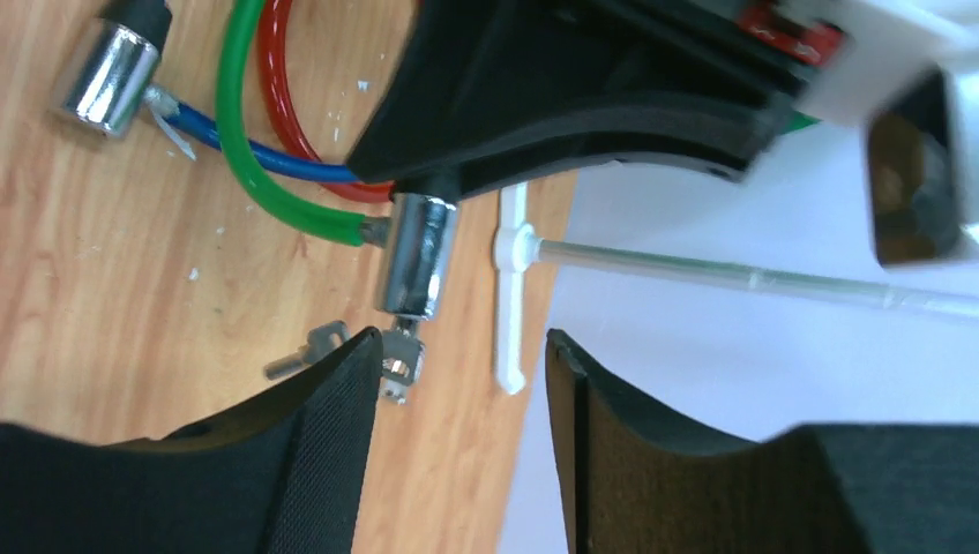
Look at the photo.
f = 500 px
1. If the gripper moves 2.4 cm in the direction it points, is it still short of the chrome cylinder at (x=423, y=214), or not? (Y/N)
Y
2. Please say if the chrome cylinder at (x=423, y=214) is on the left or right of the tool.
left
